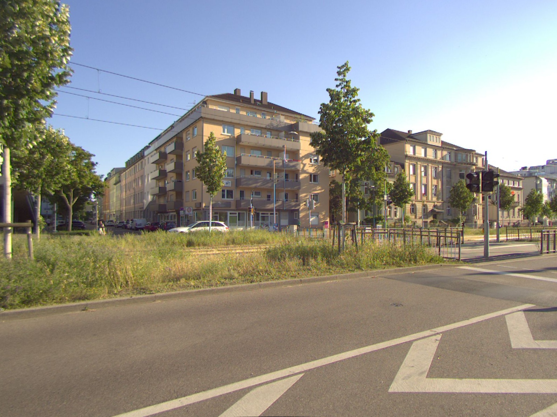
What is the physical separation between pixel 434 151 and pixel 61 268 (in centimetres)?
7522

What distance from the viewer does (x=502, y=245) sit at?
632 inches

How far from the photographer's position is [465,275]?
8.48m

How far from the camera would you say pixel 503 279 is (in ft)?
25.8

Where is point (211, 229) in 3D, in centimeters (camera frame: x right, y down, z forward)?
(-422, 129, 2144)

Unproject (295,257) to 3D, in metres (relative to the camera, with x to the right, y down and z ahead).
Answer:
(0.51, 1.44, 10.44)

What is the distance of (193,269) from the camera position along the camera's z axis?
7.40 meters

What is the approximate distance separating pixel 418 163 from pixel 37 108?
6962 centimetres

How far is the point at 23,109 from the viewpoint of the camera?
638 cm

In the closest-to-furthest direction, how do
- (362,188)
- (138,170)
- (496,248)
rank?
1. (496,248)
2. (362,188)
3. (138,170)

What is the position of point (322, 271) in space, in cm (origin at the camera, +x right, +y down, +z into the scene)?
(105, 143, 808)

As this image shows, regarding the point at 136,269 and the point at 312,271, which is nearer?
the point at 136,269

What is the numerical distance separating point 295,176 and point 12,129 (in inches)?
1961

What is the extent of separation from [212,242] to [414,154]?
187ft

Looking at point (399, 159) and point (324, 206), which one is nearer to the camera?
point (324, 206)

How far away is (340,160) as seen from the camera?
1150cm

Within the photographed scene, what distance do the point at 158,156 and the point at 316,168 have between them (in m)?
26.4

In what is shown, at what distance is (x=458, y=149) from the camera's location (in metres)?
74.1

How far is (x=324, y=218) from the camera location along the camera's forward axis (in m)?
51.8

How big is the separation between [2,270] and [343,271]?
21.5 feet

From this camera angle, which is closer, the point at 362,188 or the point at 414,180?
the point at 362,188

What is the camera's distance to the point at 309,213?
50870mm

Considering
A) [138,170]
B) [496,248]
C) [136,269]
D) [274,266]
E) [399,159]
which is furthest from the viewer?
[138,170]
